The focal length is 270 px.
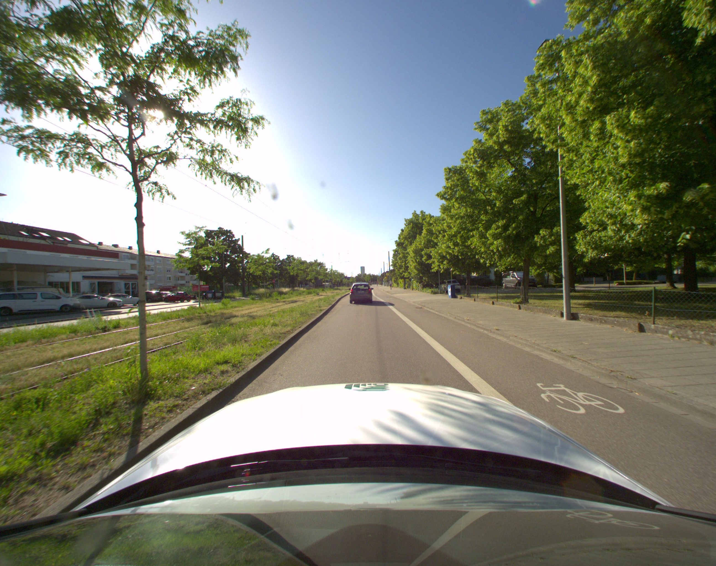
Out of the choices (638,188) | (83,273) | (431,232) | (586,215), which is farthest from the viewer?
(83,273)

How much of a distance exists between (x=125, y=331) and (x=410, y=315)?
11191mm

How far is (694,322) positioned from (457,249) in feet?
28.2

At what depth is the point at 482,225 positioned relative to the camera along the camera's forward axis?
13.3 metres

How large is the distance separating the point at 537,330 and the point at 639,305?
5.45 m

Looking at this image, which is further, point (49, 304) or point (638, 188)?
point (49, 304)

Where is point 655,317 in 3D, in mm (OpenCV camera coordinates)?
(7531, 916, 6898)

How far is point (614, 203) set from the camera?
5.22 m

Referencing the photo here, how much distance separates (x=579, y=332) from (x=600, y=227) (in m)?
2.58

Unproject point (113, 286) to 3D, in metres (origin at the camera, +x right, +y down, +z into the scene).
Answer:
(-36.90, 0.78, 39.68)

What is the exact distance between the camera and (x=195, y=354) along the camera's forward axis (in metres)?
5.42

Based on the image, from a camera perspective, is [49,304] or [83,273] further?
[83,273]

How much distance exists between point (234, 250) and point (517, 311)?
46.5 meters

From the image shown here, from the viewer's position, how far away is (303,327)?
8.43 meters

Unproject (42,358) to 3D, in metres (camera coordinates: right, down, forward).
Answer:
(-7.16, 1.69, 5.99)

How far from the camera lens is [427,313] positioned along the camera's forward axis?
12.9m

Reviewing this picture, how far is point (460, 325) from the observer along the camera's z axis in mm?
8956

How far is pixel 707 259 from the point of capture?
18.0 meters

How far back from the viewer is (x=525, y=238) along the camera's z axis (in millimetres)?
10879

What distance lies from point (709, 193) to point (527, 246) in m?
5.96

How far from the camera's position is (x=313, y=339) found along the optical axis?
7.14 meters

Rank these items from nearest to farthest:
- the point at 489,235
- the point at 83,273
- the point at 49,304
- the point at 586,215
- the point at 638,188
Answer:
1. the point at 638,188
2. the point at 586,215
3. the point at 489,235
4. the point at 49,304
5. the point at 83,273

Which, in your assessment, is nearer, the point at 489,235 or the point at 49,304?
the point at 489,235
